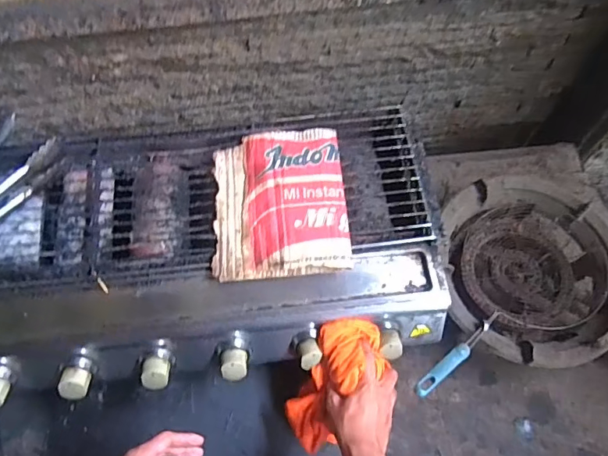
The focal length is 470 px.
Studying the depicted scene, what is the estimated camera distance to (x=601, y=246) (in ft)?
2.66

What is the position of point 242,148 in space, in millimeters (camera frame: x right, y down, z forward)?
(-100, -128, 754)

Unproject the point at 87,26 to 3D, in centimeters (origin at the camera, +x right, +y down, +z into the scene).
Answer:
(-32.5, -30.2, 69.5)

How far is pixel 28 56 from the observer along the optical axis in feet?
2.46

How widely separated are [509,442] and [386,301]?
32.6 centimetres

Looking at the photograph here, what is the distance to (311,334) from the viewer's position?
27.90 inches

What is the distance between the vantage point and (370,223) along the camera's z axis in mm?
748

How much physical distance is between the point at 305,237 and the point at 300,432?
0.949 feet

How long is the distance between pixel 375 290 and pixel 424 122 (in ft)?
1.73

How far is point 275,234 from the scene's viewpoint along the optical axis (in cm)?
68.6

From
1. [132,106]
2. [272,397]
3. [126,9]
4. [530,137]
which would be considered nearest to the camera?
[126,9]

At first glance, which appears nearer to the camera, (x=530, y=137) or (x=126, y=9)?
(x=126, y=9)

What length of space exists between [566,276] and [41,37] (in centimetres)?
94.9

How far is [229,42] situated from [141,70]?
0.17 meters

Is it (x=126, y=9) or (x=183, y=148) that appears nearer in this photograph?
(x=126, y=9)

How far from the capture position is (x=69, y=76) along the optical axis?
80.7cm

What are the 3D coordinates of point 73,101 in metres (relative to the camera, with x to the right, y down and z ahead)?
(-0.426, -0.233, 0.855)

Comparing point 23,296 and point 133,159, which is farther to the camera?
point 133,159

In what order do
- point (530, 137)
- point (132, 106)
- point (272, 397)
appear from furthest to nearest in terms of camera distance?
point (530, 137)
point (132, 106)
point (272, 397)

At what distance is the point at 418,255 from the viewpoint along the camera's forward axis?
2.371ft

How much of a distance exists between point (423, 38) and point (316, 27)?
7.96 inches

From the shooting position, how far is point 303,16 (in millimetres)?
773

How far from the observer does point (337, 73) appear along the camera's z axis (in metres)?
0.90
